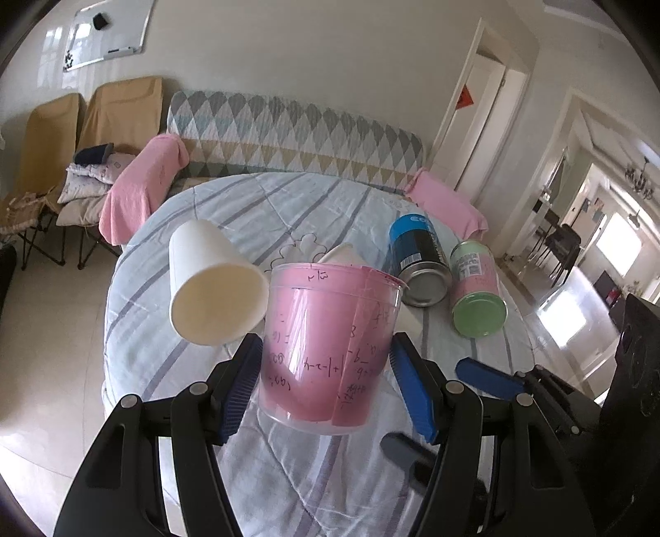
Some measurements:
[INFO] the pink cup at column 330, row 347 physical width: 52 mm
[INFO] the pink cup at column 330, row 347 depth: 90 mm
